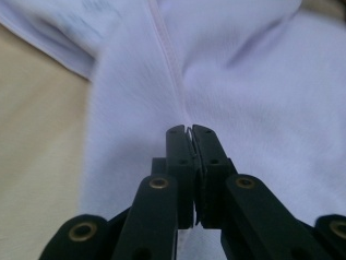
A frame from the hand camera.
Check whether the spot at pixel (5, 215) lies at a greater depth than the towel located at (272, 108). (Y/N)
N
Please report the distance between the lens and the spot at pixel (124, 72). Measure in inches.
The depth is 5.6 in.
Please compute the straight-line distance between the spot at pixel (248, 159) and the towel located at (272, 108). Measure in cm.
4.7 cm or so.
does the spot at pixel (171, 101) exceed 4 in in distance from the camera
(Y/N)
Y
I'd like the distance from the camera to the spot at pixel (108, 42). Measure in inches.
6.1 in, roughly.
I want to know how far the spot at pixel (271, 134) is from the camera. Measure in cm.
Its depth is about 17.8 cm.
